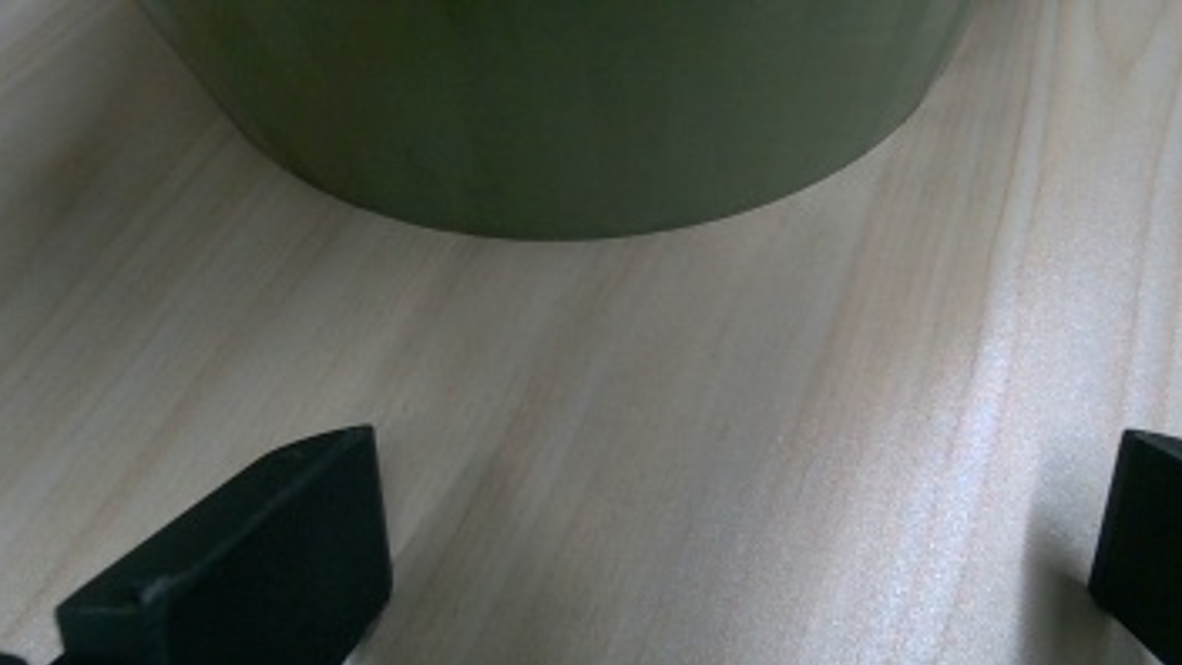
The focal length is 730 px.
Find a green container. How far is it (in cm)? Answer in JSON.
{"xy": [525, 119], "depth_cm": 9.2}
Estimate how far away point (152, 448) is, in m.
0.106
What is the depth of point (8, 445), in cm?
10.6
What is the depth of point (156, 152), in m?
0.132
